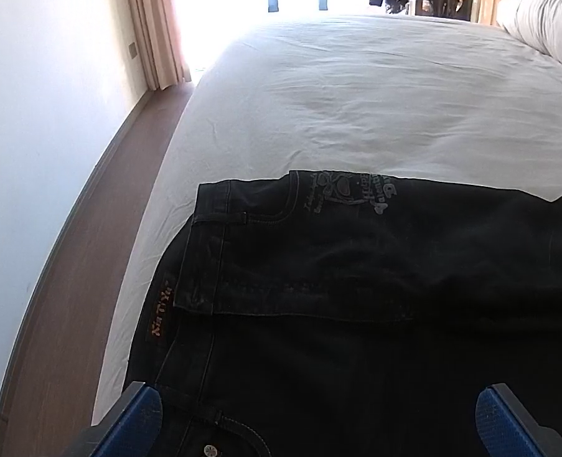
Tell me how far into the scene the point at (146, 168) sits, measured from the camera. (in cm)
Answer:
about 184.6 centimetres
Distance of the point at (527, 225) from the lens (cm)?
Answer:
about 38.5 centimetres
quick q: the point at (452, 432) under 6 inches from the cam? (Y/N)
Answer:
N
